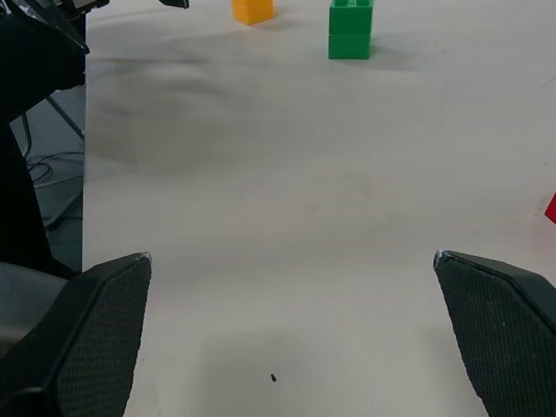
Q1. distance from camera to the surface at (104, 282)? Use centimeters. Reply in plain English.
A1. The surface at (104, 282) lies at roughly 7.3 centimeters from the camera.

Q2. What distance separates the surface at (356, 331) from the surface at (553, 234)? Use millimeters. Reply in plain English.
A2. Measured point to point, the surface at (356, 331) and the surface at (553, 234) are 95 millimeters apart.

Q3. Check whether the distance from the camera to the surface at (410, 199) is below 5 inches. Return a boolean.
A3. false

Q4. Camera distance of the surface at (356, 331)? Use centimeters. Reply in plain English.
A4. From where the picture was taken, the surface at (356, 331) is about 13.9 centimeters away.

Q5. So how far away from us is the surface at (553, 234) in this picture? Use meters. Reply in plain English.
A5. From the lens, the surface at (553, 234) is about 0.170 meters away.

